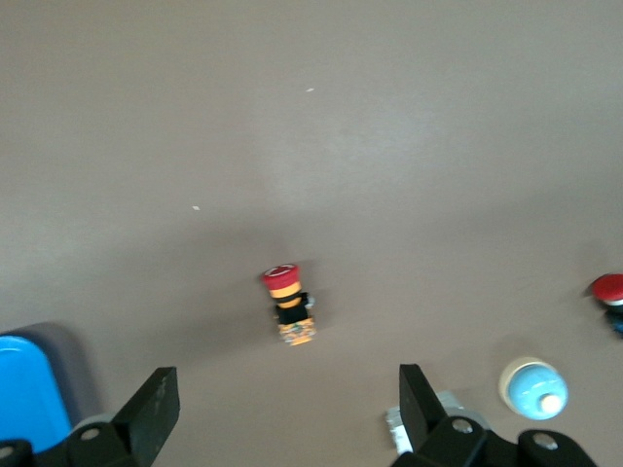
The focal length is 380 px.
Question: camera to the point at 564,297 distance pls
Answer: 42.0 centimeters

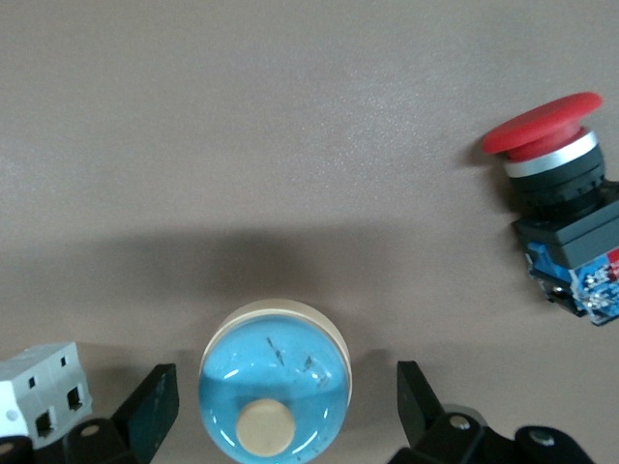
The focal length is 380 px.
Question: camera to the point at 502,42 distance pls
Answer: 14.8 centimeters

